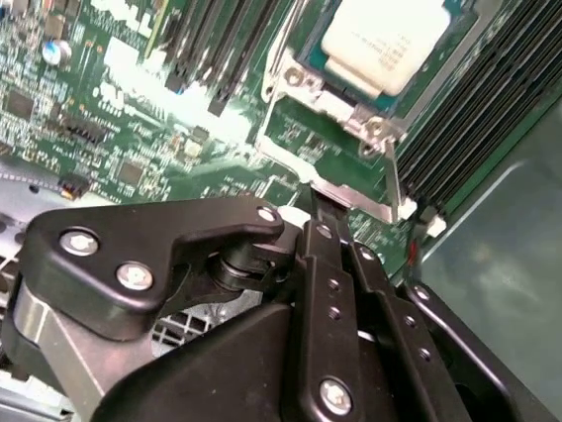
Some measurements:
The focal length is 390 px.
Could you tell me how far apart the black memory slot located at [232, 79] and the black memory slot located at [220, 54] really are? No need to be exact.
Roughly 11 mm in a straight line.
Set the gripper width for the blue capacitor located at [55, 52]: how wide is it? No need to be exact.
12 mm or so.
